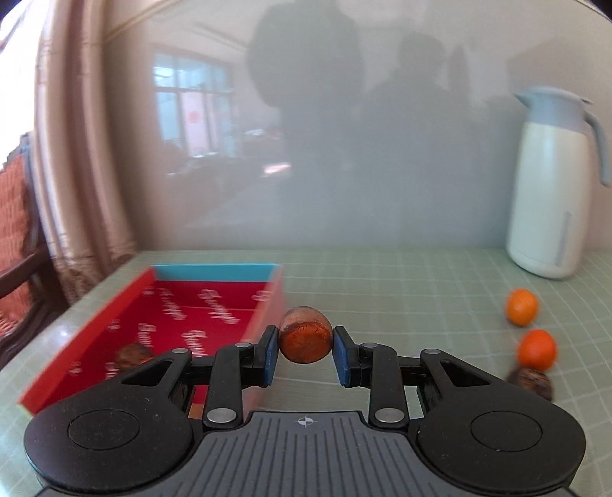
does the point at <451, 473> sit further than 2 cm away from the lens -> yes
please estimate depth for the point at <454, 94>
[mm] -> 339 mm
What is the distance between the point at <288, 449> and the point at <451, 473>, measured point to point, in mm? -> 33 mm
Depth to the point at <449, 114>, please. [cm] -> 35.5 cm
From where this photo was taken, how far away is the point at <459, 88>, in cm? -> 33.2 cm
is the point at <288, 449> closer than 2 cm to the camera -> no
